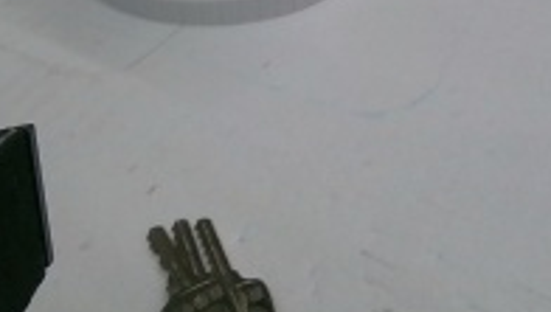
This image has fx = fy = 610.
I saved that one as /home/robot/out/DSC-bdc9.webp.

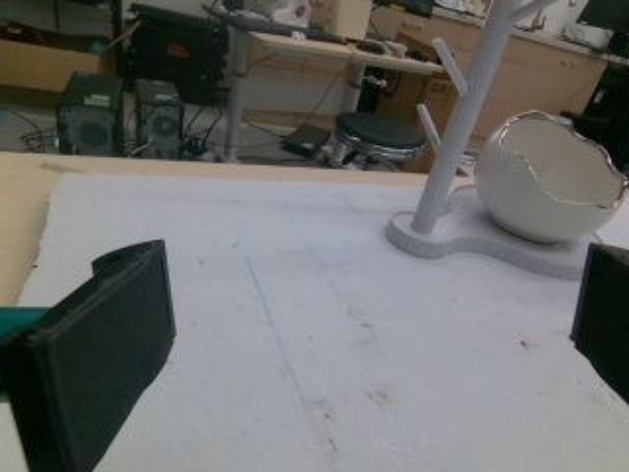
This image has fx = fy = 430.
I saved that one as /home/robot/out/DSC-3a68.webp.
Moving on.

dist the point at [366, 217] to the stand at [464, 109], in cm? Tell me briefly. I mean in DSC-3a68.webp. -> About 13.7 centimetres.
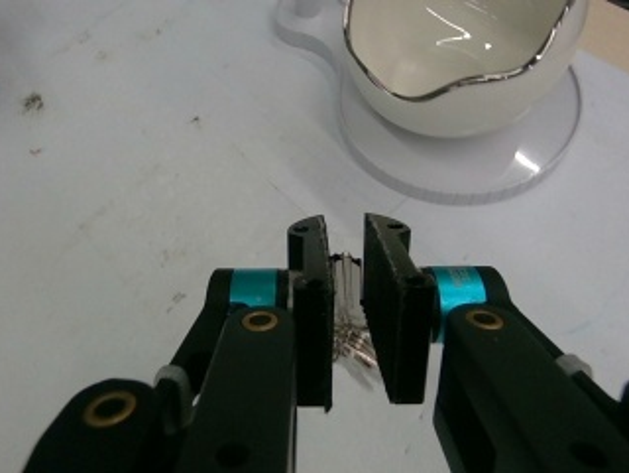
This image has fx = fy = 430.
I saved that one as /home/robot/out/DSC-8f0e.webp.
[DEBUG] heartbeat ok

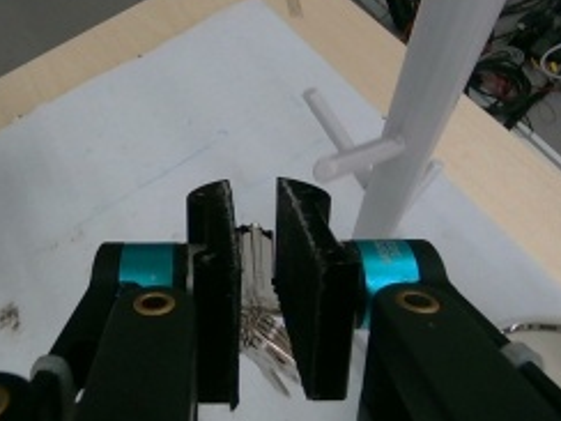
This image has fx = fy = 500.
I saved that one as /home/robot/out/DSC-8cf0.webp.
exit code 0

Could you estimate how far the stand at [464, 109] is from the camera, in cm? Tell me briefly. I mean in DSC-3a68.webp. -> About 32.7 centimetres.
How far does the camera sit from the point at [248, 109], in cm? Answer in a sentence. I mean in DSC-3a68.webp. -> That's 259.5 centimetres.
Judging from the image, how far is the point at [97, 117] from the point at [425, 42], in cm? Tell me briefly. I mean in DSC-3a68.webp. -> approx 183.8 centimetres
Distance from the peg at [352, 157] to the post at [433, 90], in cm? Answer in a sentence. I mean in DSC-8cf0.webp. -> My estimate is 3.1 centimetres.
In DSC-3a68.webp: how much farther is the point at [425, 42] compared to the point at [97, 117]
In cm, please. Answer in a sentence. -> It's 101.6 centimetres farther away.
